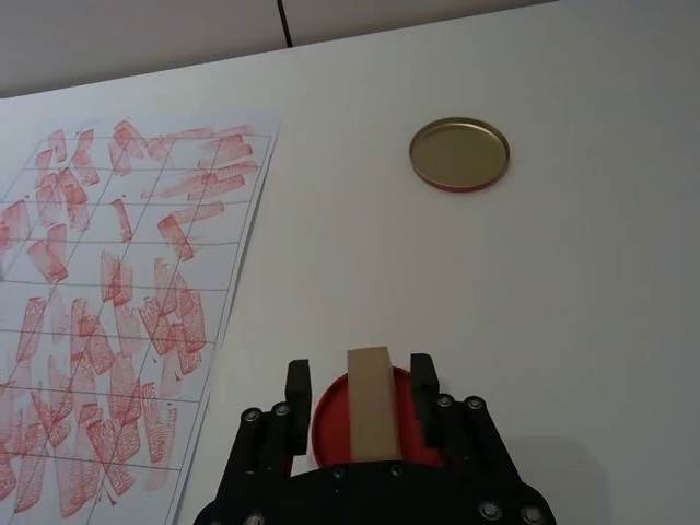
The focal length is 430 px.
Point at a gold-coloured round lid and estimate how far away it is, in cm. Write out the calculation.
Location: (461, 153)
Edge pixels: (409, 154), (509, 154)
Apparent span = 509 − 409 = 100 px
Real span ≈ 6.5 cm
Distance from the camera = focal length × real span ÷ apparent span = 430 × 6.5 ÷ 100 = 27.9 cm
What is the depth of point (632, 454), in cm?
18.5
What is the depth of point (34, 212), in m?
0.302
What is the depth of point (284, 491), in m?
0.108
